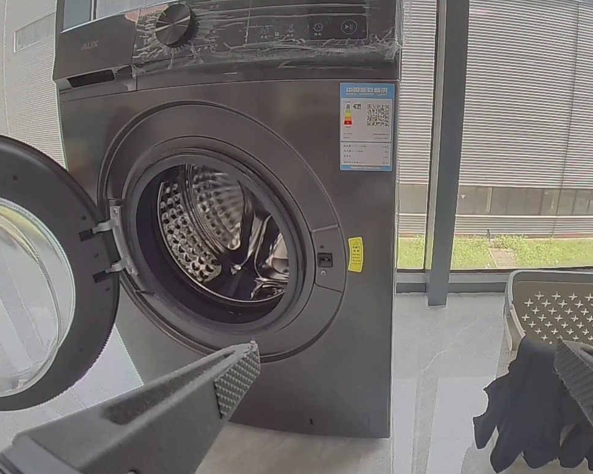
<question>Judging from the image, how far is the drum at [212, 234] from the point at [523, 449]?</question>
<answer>0.746 metres</answer>
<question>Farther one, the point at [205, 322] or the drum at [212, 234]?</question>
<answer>The drum at [212, 234]</answer>
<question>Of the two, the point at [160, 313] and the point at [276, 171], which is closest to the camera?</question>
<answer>The point at [276, 171]</answer>
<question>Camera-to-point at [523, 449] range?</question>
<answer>0.393 metres</answer>
